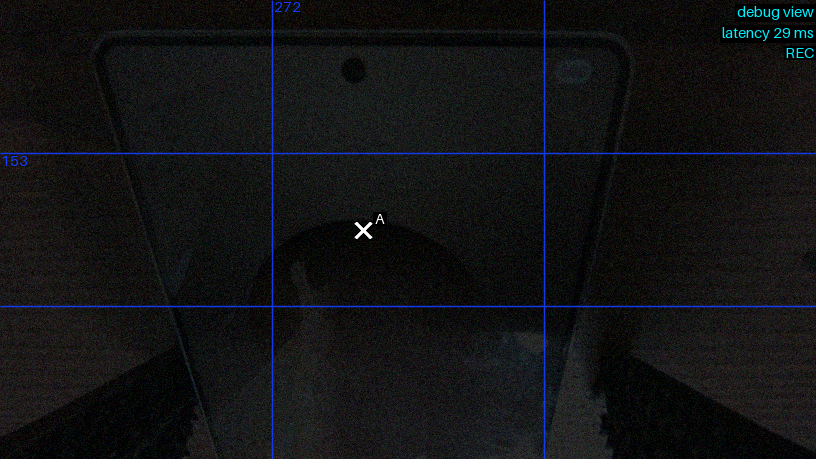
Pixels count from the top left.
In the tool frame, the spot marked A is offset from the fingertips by 8 mm left, 39 mm up and 3 mm back.
